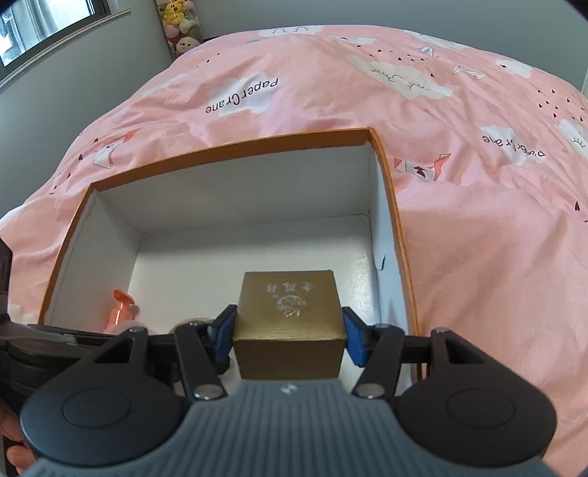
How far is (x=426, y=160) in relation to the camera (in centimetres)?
34.2

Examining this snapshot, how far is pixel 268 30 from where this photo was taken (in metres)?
0.875

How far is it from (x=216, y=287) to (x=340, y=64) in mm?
444

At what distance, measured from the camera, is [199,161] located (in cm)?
21.9

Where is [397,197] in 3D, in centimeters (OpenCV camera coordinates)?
(11.0, -5.2, 26.6)

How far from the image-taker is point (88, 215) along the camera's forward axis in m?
0.236

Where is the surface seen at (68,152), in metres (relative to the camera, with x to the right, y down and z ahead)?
(-0.589, -0.254, 0.517)

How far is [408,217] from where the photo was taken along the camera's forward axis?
0.240 m

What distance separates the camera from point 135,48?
1.228 meters

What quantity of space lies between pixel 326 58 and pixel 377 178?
15.08 inches

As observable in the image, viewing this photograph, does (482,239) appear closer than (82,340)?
No

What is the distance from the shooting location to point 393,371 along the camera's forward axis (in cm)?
6.5

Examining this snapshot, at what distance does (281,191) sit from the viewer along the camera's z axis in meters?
0.253

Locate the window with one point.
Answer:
(56, 22)

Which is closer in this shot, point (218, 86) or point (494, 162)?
point (494, 162)

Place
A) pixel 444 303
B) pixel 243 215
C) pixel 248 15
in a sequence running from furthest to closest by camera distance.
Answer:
pixel 248 15 > pixel 243 215 > pixel 444 303

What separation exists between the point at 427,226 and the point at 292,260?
0.136 meters

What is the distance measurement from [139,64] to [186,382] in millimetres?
2049
